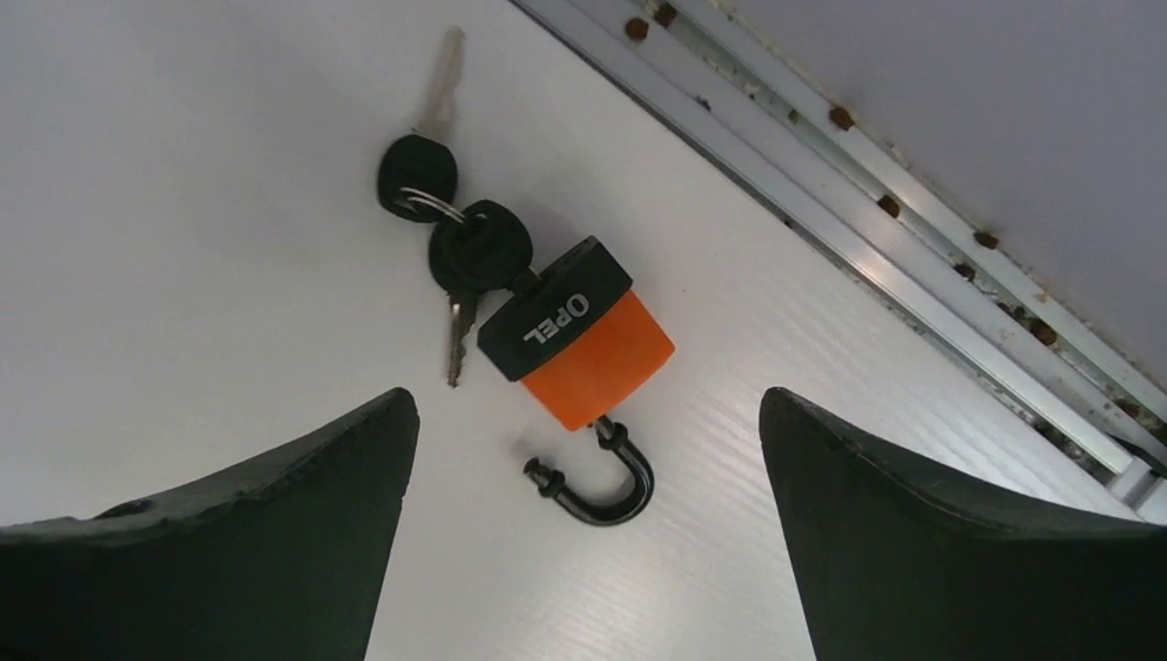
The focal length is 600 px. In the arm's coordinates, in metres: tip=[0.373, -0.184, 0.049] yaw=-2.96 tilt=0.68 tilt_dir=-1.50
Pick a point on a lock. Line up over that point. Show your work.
Lock: at (573, 340)
Spot straight below the gripper: (578, 371)
Offset right in the image ≈ -0.002 m
Offset up in the image ≈ 0.011 m
Image right, in the arm's axes = (cos(yaw), sin(yaw)) = (cos(-2.96), sin(-2.96)) = (-0.984, -0.181)
Image up, in the arm's axes = (-sin(yaw), cos(yaw)) = (0.181, -0.984)
Move = offset right × image right + offset up × image up = -0.002 × (-0.984, -0.181) + 0.011 × (0.181, -0.984) = (0.004, -0.010) m
New position = tip + move = (0.373, -0.184) + (0.004, -0.010) = (0.377, -0.194) m
Distance to move = √(0.004² + (-0.010)²) = 0.011 m
Lined up to begin with (within 0.02 m)? 0.011 < 0.02, so yes
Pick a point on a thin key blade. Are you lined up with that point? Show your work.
Thin key blade: at (435, 124)
Spot straight below the gripper: (578, 371)
Offset right in the image ≈ -0.041 m
Offset up in the image ≈ 0.073 m
Image right, in the arm's axes = (cos(yaw), sin(yaw)) = (cos(-2.96), sin(-2.96)) = (-0.984, -0.181)
Image up, in the arm's axes = (-sin(yaw), cos(yaw)) = (0.181, -0.984)
Move = offset right × image right + offset up × image up = -0.041 × (-0.984, -0.181) + 0.073 × (0.181, -0.984) = (0.054, -0.064) m
New position = tip + move = (0.373, -0.184) + (0.054, -0.064) = (0.427, -0.248) m
Distance to move = √(0.054² + (-0.064)²) = 0.084 m
Lined up (within 0.02 m)? 0.084 ≥ 0.02, so no
